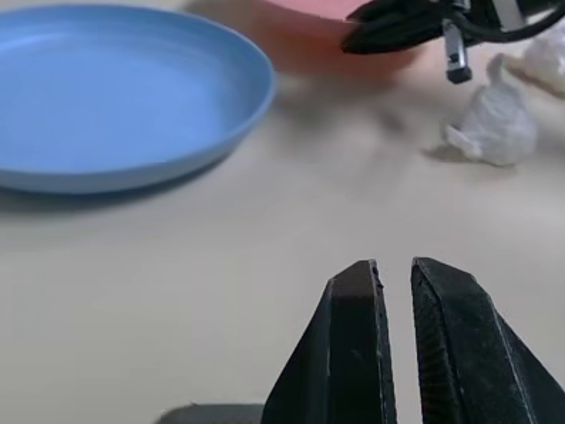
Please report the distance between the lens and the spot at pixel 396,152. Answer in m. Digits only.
0.317
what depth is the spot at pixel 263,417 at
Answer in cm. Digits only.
6.7
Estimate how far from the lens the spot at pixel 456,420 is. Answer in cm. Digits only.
6.0
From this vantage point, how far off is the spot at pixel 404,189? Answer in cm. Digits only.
29.1
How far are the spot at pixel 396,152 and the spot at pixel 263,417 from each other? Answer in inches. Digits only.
10.5
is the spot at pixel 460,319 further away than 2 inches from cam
Yes.
